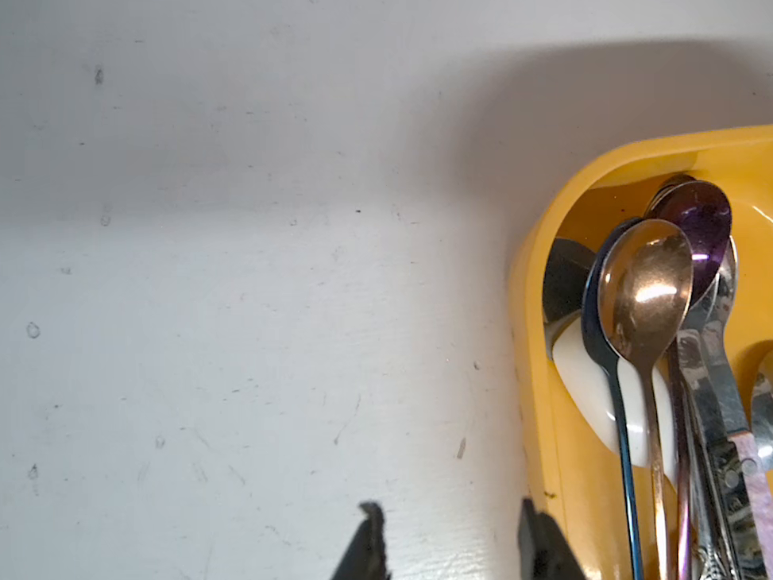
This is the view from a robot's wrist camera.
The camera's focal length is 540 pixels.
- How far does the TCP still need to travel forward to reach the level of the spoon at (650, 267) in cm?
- Roughly 11.1 cm
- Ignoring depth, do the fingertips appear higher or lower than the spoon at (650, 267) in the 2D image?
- Lower
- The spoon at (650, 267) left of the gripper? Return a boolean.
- False
